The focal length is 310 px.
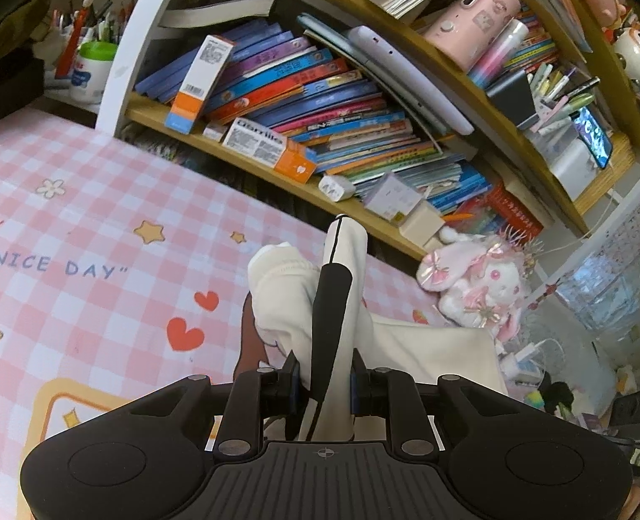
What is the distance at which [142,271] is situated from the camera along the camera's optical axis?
255mm

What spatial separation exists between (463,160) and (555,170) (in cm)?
19.2

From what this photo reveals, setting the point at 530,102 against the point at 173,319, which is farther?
the point at 530,102

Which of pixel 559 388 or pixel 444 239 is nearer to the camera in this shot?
pixel 444 239

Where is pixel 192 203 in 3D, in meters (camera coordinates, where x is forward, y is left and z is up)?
(0.359, 0.156, 0.071)

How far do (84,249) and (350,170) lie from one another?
414 mm

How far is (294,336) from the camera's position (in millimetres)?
121

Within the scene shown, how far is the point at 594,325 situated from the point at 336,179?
181.9 centimetres

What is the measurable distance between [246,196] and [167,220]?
14.2cm

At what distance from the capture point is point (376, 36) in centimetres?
29.1

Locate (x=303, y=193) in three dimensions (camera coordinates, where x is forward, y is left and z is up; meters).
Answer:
(0.466, 0.025, 0.100)

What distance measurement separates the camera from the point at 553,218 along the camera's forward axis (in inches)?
22.98

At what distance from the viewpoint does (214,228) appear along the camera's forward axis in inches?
13.79

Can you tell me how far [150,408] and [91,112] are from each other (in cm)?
60.3

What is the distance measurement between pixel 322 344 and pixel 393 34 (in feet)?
1.32

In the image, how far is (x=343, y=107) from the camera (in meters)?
0.45

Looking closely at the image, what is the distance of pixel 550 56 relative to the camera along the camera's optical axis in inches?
13.71

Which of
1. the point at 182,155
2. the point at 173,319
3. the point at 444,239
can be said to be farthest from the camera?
the point at 444,239

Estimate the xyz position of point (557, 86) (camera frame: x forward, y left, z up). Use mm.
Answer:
(338, -378, 291)

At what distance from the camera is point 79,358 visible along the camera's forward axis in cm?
16.8

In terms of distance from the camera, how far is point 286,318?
0.12 metres

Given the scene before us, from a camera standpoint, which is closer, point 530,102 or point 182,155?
point 530,102

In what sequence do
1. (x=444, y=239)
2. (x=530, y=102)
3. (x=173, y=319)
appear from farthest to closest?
(x=444, y=239) > (x=530, y=102) > (x=173, y=319)
